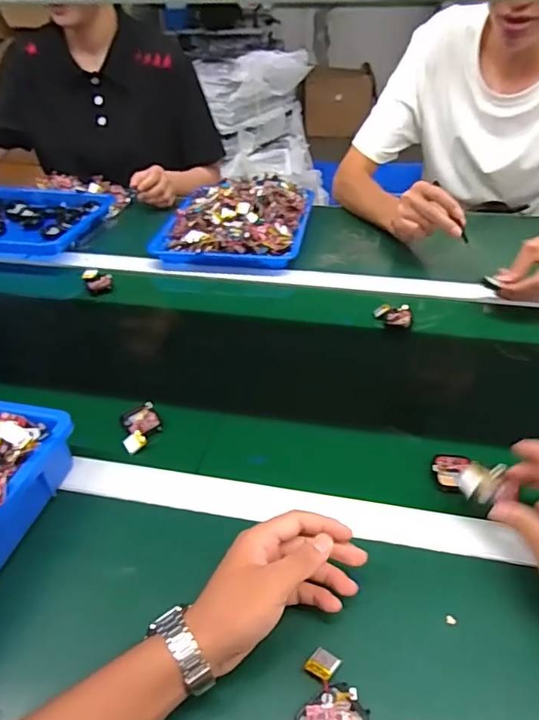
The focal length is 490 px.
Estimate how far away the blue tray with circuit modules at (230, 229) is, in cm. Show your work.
Opposite edges: (149, 242), (301, 244)
Actual size ≈ 27.3 cm
Apparent size = √((301 - 149)² + (244 - 242)²) = 152 px
Distance from the camera = focal length × actual size / apparent size = 490 × 27.3 / 152 = 88.0 cm
